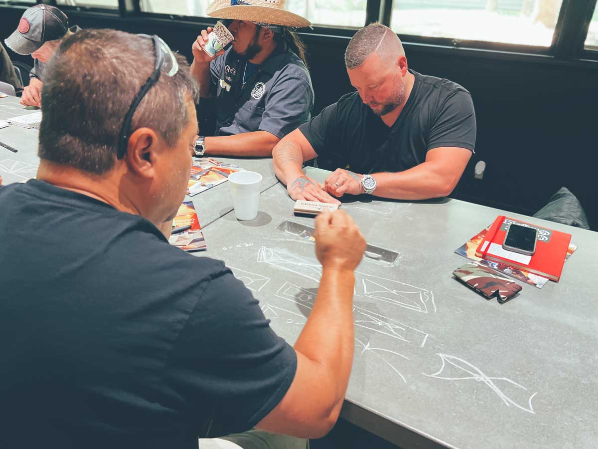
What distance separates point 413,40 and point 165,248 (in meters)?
2.86

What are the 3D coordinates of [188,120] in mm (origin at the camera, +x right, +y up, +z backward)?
(-189, 177, -723)

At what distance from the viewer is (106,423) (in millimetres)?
535

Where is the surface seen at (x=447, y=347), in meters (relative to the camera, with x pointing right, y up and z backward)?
(0.31, -0.25, -0.87)

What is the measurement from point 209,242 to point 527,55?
2.36 metres

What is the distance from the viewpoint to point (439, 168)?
1577mm

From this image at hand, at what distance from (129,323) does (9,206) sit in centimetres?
26

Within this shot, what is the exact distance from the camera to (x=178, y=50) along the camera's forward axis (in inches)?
159

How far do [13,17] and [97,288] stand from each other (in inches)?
240

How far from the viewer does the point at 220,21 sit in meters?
2.14

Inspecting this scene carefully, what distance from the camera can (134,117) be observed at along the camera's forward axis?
63 cm

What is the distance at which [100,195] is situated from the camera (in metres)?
0.65

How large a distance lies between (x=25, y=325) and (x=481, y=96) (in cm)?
290

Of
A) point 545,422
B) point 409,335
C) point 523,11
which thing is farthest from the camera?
point 523,11

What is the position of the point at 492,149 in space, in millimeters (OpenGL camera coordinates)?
(1294, 499, -2842)

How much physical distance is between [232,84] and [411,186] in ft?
4.31

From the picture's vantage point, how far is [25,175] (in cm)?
162

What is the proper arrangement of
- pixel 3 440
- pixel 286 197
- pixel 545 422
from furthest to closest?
pixel 286 197 → pixel 545 422 → pixel 3 440

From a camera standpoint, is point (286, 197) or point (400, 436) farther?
point (286, 197)

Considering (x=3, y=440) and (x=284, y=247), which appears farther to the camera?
(x=284, y=247)

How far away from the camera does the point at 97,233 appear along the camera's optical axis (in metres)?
0.57

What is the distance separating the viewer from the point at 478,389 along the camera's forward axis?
79 centimetres
